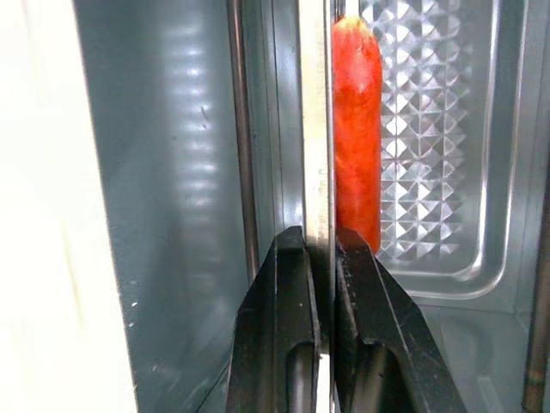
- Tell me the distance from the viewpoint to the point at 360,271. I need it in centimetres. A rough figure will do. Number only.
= 7
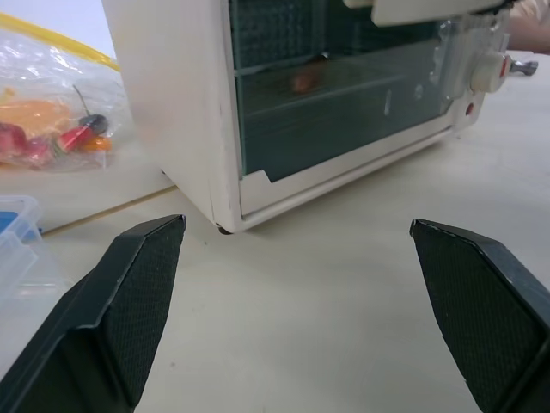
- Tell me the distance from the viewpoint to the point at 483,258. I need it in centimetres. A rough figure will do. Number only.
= 7
